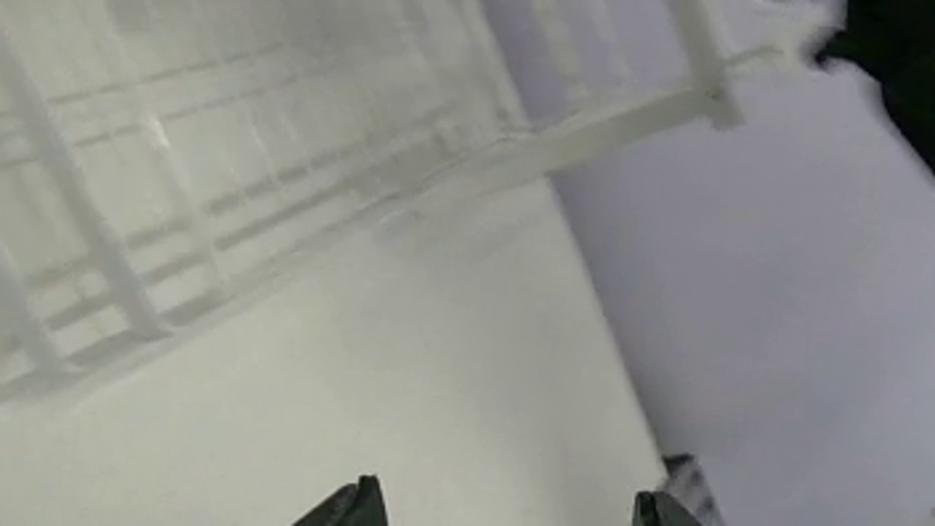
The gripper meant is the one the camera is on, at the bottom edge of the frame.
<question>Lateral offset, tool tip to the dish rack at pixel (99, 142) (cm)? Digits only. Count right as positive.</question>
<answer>-20.2</answer>
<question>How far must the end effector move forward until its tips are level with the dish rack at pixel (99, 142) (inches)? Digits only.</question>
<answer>11.9</answer>
